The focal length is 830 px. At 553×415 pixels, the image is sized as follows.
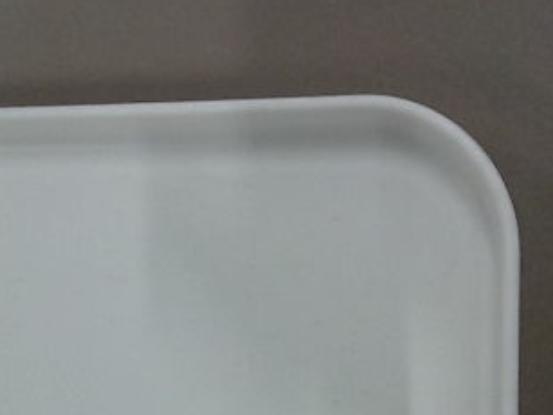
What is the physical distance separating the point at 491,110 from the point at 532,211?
25 millimetres

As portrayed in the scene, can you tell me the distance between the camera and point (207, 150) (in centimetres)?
20.8

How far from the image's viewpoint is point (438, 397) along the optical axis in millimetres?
185

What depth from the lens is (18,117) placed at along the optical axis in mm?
220

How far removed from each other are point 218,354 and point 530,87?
0.097 metres

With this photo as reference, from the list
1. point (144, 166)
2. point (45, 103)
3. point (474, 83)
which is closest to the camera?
point (474, 83)

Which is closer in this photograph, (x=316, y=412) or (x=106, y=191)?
(x=316, y=412)

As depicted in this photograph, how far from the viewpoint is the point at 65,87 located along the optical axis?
9.33 inches

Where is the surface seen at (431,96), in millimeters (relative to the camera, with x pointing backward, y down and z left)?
(-193, -26, -37)

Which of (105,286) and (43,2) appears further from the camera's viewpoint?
(43,2)

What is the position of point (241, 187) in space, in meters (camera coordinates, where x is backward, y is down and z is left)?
(-0.205, -0.005, 0.008)

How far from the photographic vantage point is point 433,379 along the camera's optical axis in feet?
0.609

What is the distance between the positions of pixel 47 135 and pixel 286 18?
0.068 meters

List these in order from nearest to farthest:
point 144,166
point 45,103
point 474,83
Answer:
point 474,83
point 144,166
point 45,103

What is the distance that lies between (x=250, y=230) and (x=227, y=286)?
15 millimetres

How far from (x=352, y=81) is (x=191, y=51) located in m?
0.046

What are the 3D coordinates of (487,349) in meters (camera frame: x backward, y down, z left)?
(-0.182, 0.032, -0.047)

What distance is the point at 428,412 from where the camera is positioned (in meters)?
0.186

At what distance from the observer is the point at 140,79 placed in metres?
0.227

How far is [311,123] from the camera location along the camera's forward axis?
198mm

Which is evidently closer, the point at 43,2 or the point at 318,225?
the point at 318,225

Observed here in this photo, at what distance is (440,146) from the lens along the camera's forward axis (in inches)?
7.30

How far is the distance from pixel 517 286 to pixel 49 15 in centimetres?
14.9
